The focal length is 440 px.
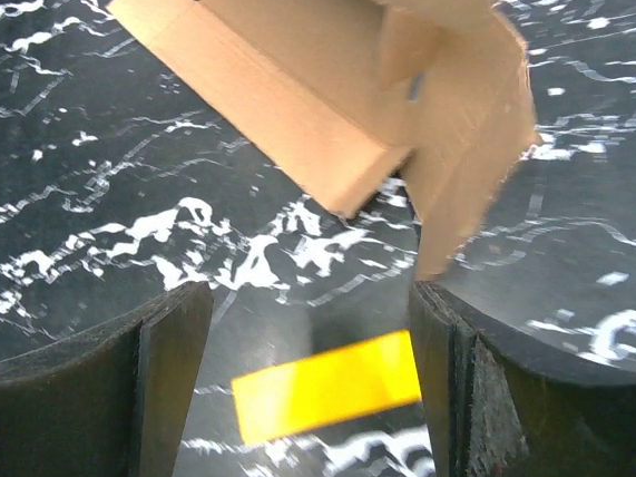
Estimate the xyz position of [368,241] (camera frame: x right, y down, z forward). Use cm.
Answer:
(2.6, 0.1, 22.7)

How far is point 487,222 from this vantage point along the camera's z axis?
217 millimetres

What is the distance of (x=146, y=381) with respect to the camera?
0.099 m

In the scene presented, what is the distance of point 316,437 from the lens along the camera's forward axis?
0.674 feet

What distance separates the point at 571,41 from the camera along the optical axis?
23.6 centimetres

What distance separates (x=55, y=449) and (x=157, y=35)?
29.2 cm

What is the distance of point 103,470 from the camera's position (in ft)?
0.269

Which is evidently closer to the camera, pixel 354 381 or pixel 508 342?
pixel 508 342

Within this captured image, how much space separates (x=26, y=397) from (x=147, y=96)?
0.260 metres

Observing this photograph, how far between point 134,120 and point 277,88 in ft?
0.313

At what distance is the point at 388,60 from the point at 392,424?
0.161 m

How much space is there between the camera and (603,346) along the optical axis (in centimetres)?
19.2

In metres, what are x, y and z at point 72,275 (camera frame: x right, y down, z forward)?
(-0.143, 0.022, 0.257)

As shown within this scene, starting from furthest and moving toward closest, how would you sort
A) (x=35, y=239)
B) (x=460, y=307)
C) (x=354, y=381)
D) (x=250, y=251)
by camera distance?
1. (x=35, y=239)
2. (x=250, y=251)
3. (x=354, y=381)
4. (x=460, y=307)

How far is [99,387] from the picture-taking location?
0.267 feet

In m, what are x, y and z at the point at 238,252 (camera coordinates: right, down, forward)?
(-0.043, 0.008, 0.240)

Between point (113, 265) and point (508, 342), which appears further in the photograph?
point (113, 265)

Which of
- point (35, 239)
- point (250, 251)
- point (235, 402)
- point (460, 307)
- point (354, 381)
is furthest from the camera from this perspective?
point (35, 239)

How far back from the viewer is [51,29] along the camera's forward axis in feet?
1.047

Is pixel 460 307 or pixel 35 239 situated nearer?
pixel 460 307

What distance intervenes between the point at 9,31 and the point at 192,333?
32.9 centimetres

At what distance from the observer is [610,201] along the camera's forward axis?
208 millimetres

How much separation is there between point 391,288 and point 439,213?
44 millimetres
